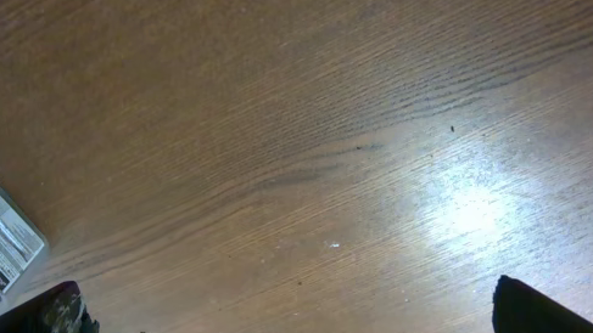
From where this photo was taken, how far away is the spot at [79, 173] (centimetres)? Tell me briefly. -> The distance between the lens and the spot at [79, 173] is 27.0 cm.
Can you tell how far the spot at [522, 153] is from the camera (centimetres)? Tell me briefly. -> Along the camera's viewing axis, the spot at [522, 153] is 30.4 cm out.
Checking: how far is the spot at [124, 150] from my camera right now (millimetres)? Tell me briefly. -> From the viewpoint of this photo, the spot at [124, 150] is 268 mm away.
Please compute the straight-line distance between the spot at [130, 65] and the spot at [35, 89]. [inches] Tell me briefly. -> Straight-line distance, the spot at [130, 65] to the spot at [35, 89]: 2.6 in.
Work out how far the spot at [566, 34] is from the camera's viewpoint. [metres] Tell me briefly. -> The distance between the lens and the spot at [566, 34] is 0.274 m.
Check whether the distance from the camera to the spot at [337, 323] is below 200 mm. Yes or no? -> No
